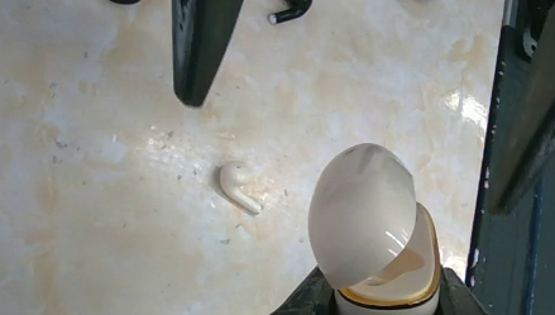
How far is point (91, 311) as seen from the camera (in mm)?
261

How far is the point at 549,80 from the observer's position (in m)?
0.120

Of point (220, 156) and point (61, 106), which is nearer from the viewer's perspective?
point (61, 106)

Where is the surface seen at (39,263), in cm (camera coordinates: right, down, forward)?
(-10.1, 4.7, 25.7)

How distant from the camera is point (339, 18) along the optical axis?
36.9cm

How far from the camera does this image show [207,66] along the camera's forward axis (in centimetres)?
14.6

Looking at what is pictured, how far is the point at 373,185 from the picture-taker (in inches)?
4.42

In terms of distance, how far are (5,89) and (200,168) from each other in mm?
91

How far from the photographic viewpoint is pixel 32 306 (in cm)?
25.2

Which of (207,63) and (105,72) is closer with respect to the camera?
(207,63)

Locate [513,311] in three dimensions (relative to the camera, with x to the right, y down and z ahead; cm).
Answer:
(17.8, 11.6, 38.1)

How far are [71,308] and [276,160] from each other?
0.129 meters

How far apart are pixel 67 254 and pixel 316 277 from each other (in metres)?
0.168

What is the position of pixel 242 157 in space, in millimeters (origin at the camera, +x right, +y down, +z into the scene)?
(-18, 1, 313)

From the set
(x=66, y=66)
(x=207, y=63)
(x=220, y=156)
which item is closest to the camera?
(x=207, y=63)

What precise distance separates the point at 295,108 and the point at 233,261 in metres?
0.099

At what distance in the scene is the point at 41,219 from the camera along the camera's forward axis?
0.860ft

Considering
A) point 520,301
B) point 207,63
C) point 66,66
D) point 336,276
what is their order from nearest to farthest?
point 336,276
point 207,63
point 66,66
point 520,301

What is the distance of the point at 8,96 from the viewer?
269 millimetres

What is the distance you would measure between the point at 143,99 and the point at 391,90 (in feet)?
0.543

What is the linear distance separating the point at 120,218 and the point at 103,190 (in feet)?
0.050

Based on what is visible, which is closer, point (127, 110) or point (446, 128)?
point (127, 110)

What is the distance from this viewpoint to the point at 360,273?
10.4 cm
